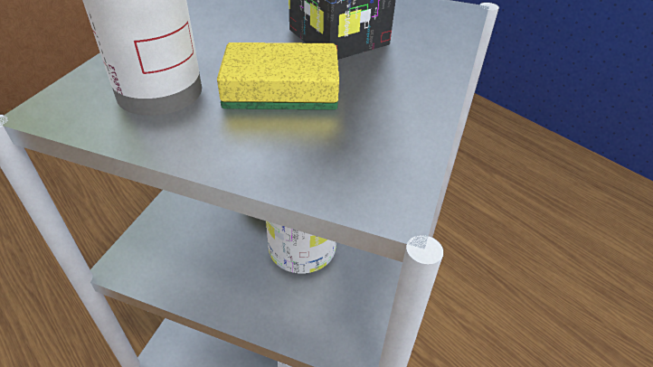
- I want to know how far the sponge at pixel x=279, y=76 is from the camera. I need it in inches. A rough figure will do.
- 13 inches
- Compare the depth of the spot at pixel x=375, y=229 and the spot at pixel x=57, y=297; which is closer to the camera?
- the spot at pixel x=375, y=229
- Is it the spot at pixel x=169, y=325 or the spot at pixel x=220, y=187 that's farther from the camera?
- the spot at pixel x=169, y=325
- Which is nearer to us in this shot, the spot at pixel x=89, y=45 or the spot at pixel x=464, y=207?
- the spot at pixel x=464, y=207
